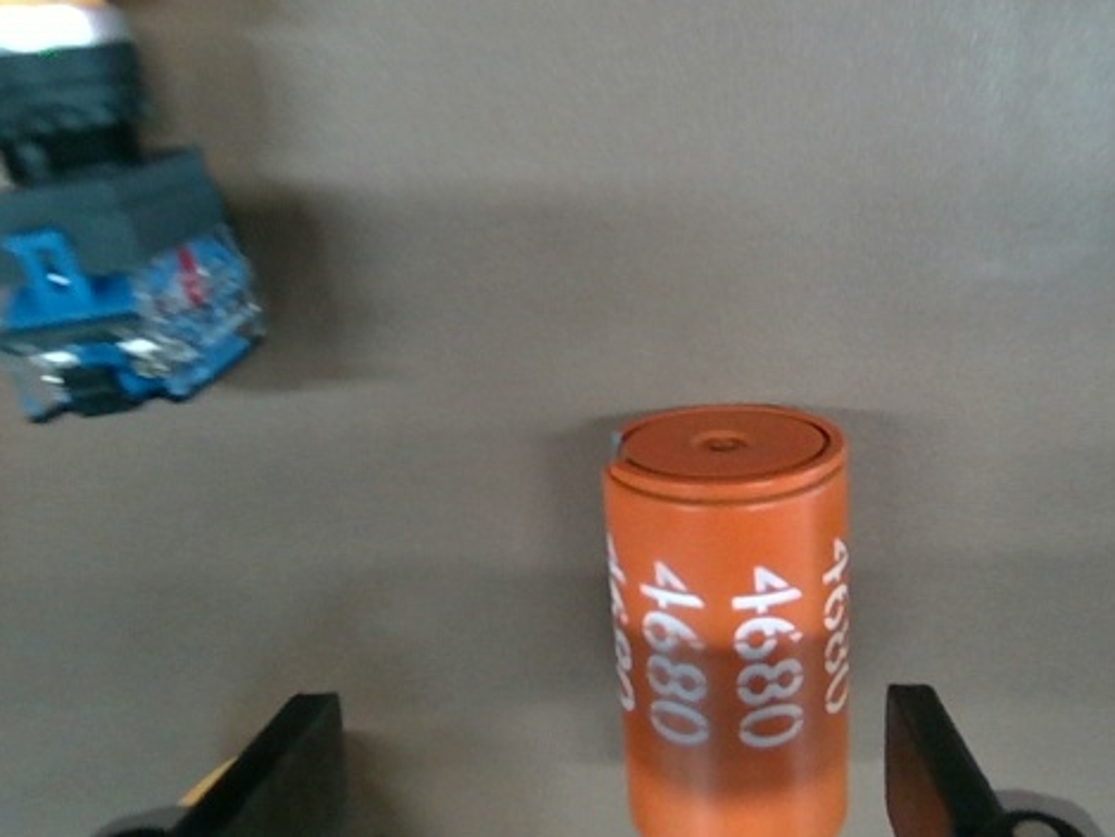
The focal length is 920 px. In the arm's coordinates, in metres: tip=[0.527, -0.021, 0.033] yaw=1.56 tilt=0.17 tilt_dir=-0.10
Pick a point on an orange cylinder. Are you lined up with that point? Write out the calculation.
Orange cylinder: at (731, 659)
Where the gripper would land: (621, 698)
Error right in the picture ~ 0.020 m
Error up in the picture ~ 0.013 m
Picture right, in the arm's axes = (cos(yaw), sin(yaw)) = (cos(1.56), sin(1.56)) = (0.011, 1.000)
Picture up, in the arm's axes = (-sin(yaw), cos(yaw)) = (-1.000, 0.011)
Move = error right * picture right + error up * picture up = 0.020 * (0.011, 1.000) + 0.013 * (-1.000, 0.011) = (-0.013, 0.020) m
Goal = tip + move = (0.527, -0.021) + (-0.013, 0.020) = (0.514, -0.001) m
Length of the move = sqrt((-0.013)**2 + 0.020**2) = 0.024 m
Lined up (within 0.02 m)? 0.024 >= 0.02, so no
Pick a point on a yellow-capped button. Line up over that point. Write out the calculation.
Yellow-capped button: at (65, 162)
Where the gripper would land: (621, 698)
Error right in the picture ~ -0.090 m
Error up in the picture ~ 0.097 m
Picture right, in the arm's axes = (cos(yaw), sin(yaw)) = (cos(1.56), sin(1.56)) = (0.011, 1.000)
Picture up, in the arm's axes = (-sin(yaw), cos(yaw)) = (-1.000, 0.011)
Move = error right * picture right + error up * picture up = -0.090 * (0.011, 1.000) + 0.097 * (-1.000, 0.011) = (-0.098, -0.089) m
Goal = tip + move = (0.527, -0.021) + (-0.098, -0.089) = (0.429, -0.110) m
Length of the move = sqrt((-0.098)**2 + (-0.089)**2) = 0.132 m
Lined up already (within 0.02 m)? 0.132 >= 0.02, so no
